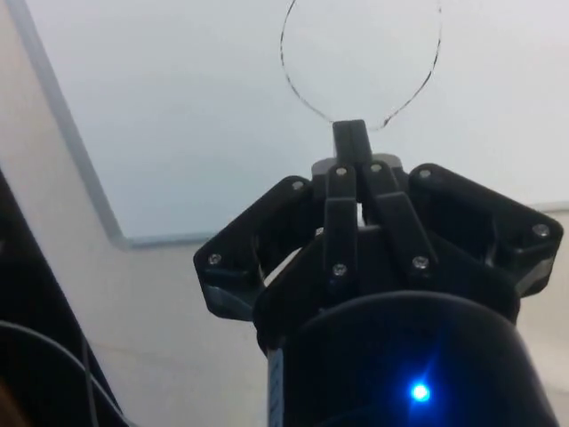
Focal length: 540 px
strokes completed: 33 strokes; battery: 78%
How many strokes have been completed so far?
33 strokes
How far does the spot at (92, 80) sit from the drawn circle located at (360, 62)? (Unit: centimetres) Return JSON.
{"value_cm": 24.6}
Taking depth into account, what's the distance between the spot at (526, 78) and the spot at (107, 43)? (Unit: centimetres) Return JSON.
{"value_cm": 36.8}
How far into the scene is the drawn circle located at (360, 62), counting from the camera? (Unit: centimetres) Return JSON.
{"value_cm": 47.4}
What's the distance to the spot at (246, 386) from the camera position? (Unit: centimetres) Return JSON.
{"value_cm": 79.2}
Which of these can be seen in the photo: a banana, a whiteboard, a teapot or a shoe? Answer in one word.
Whiteboard
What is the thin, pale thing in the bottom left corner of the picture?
It looks like a thin cable running in front of a dark area.
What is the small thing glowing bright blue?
It is a small indicator light on the black body of the gripper.
